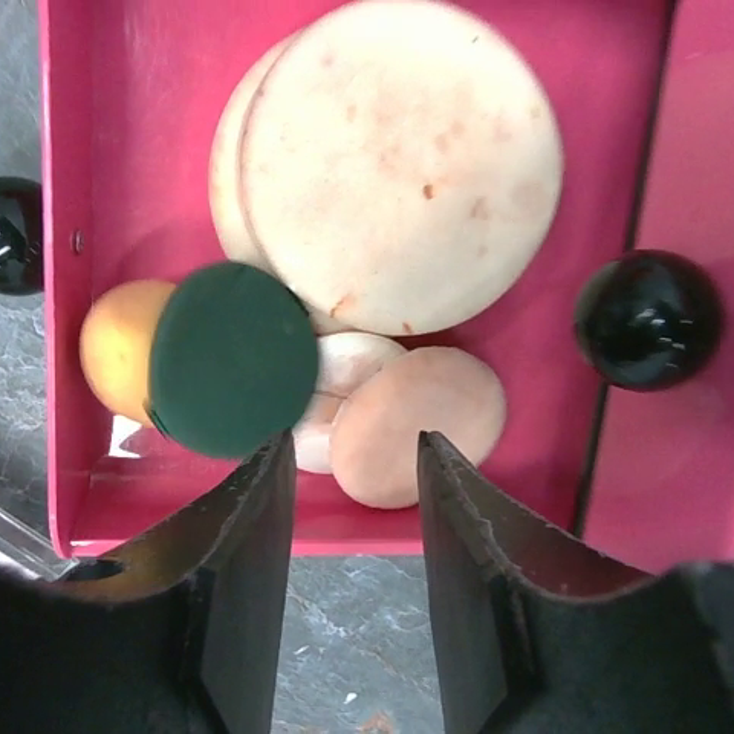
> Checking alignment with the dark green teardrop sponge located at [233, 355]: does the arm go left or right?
left
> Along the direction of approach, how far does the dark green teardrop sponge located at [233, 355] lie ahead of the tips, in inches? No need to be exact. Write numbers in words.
one inch
